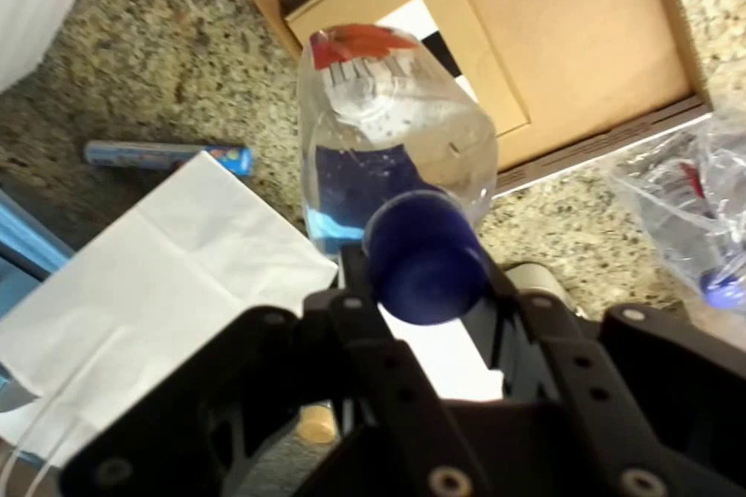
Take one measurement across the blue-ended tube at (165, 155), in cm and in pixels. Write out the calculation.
Actual size ≈ 22.9 cm
Opposite edges: (84, 149), (253, 162)
Apparent size = √((253 − 84)² + (162 − 149)²) = 169 px
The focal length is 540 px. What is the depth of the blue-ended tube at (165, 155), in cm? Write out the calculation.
Distance = focal length × actual size ÷ apparent size = 540 × 22.9 ÷ 169 = 73.2 cm
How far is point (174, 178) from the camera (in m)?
0.621
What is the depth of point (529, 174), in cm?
61.3
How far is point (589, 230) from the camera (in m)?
0.674
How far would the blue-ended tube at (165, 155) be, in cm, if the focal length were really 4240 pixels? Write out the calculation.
Distance = focal length × actual size ÷ apparent size = 4240 × 22.9 ÷ 169 = 574.5 cm
